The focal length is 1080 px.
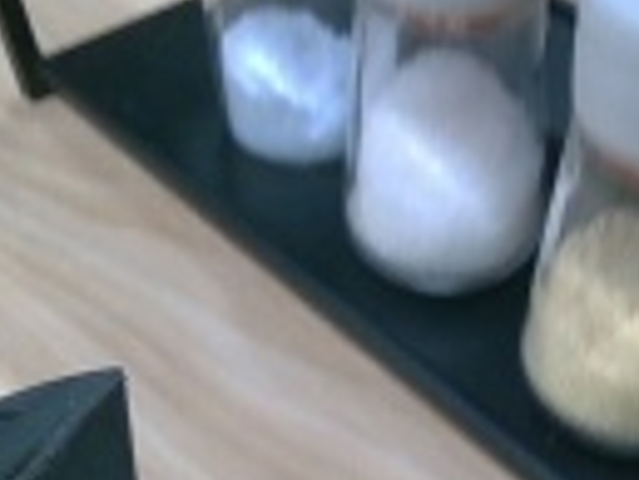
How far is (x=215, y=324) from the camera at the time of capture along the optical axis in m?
0.35

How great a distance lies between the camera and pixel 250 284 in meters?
0.36

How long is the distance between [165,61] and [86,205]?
0.07 meters

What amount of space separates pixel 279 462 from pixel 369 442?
0.99 inches

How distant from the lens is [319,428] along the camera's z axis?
310 mm

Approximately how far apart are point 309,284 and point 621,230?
12.4 cm

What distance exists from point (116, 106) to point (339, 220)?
0.11 metres

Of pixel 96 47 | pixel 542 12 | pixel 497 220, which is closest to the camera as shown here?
pixel 542 12

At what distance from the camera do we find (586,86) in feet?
0.74

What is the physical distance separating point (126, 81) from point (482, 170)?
0.17 meters

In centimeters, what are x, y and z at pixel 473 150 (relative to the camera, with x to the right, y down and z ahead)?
(4.4, -2.5, 30.7)

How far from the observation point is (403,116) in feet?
1.01

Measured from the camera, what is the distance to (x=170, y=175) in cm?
38.8

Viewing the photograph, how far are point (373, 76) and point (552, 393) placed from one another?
101 mm

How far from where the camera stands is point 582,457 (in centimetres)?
28.1

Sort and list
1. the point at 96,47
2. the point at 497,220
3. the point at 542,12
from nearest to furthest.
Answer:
the point at 542,12 → the point at 497,220 → the point at 96,47

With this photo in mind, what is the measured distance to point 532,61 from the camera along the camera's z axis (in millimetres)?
300

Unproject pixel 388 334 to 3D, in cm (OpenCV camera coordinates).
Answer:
(2.1, 2.8, 32.0)

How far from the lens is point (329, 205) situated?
367 millimetres

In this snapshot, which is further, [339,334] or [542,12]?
[339,334]

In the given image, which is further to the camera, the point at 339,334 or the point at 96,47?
the point at 96,47

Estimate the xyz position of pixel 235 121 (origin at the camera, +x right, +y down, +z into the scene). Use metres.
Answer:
(-0.027, -0.040, 0.387)
